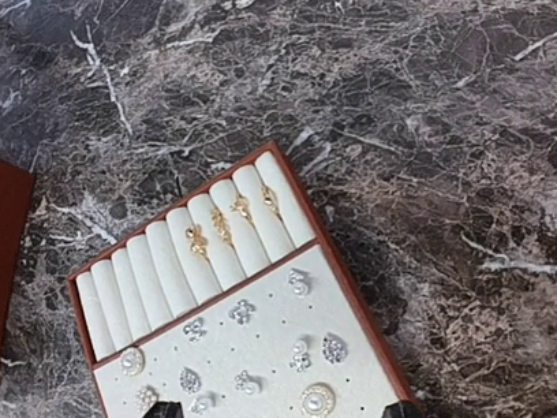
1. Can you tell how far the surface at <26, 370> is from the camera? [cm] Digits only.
29.4
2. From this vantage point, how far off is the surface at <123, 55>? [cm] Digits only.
35.3
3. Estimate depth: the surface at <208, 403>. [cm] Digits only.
20.8
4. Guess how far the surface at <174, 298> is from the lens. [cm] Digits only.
23.7
